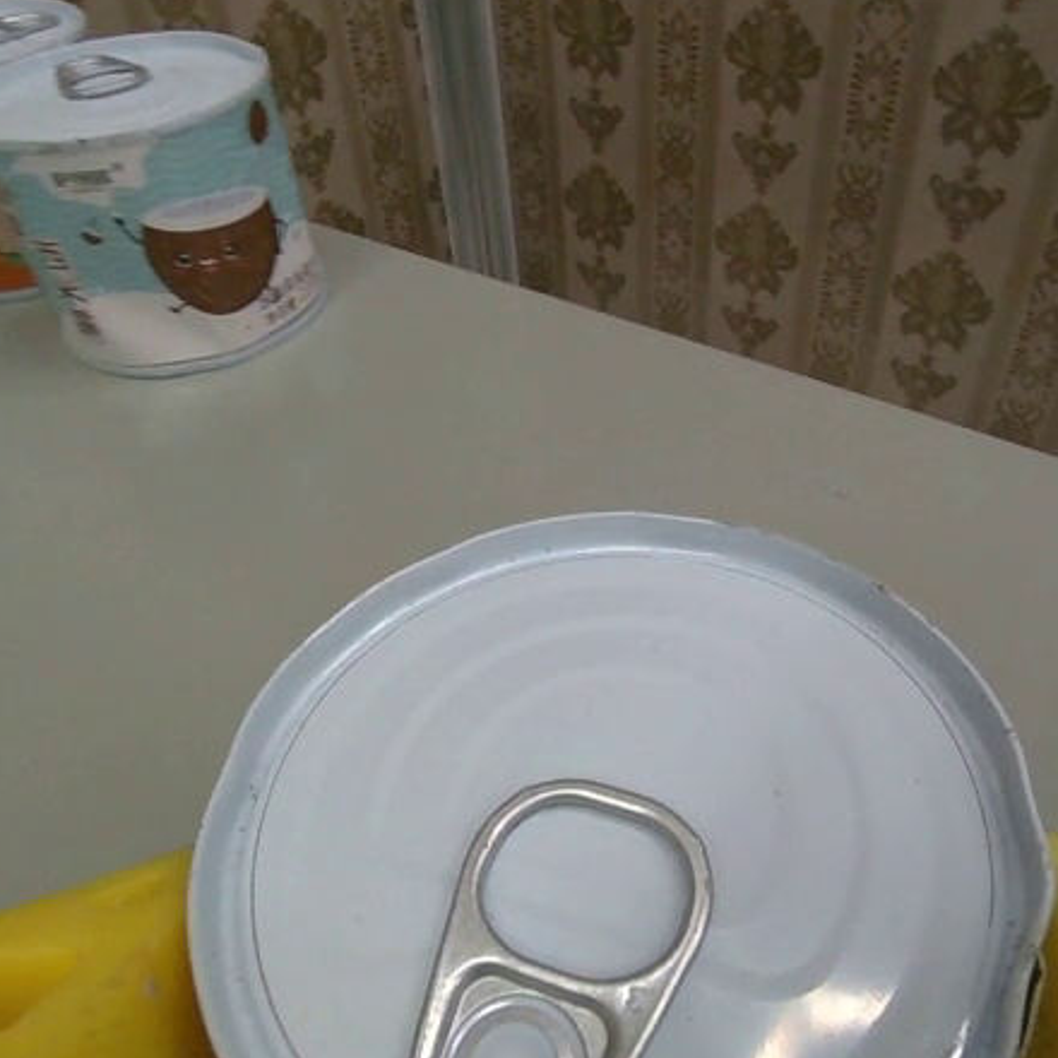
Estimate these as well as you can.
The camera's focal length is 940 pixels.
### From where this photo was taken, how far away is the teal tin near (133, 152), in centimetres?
Somewhere near 20.9 centimetres.

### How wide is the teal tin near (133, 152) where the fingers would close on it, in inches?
I'd say 2.6 inches.

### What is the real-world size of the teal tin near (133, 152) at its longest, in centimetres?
Probably 9.4 centimetres.

